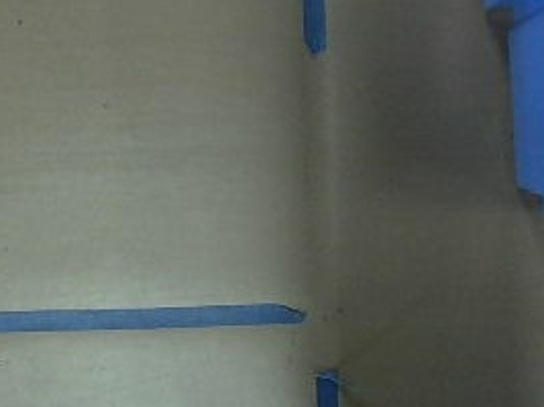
Q: Estimate how far from the lens the point at <300, 312> is.
Options: 64.1 inches | 16.4 inches | 126.7 inches | 32.4 inches
A: 16.4 inches
Q: I want to know how far the point at <276, 190> is from the camera.
Options: 43.3 inches | 16.3 inches | 26.5 inches | 10.0 inches
A: 16.3 inches
Q: Any idea how far the point at <300, 312> is from the point at <151, 308>?
Options: 2.6 inches | 4.4 inches
A: 2.6 inches
Q: How far from the point at <320, 275> is the point at <127, 121>?
Options: 4.3 inches | 2.1 inches
A: 4.3 inches
